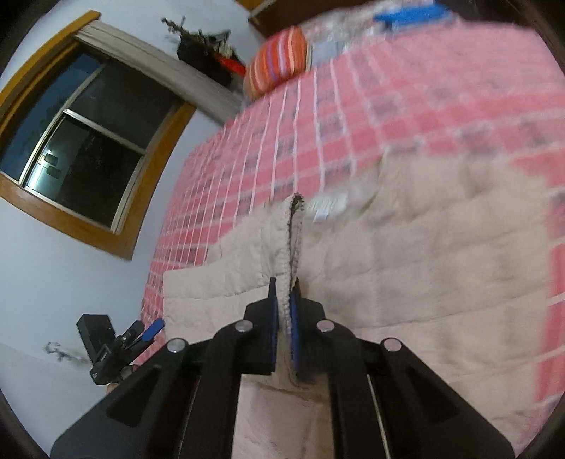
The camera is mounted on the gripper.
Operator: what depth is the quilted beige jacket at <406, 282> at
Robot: About 15.8 cm from the camera.
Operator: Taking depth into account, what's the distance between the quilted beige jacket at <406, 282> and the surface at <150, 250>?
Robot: Around 157.7 cm.
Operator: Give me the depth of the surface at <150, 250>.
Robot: 132.9 cm from the camera.
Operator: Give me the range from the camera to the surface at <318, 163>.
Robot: The surface at <318, 163> sits about 30.5 cm away.
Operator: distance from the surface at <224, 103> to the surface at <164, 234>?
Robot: roughly 158.7 cm
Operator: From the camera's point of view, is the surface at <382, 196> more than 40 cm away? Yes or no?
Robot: no
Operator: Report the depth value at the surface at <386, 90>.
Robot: Its depth is about 26.1 cm.
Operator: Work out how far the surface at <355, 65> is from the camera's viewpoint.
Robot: I'd estimate 33.3 cm.
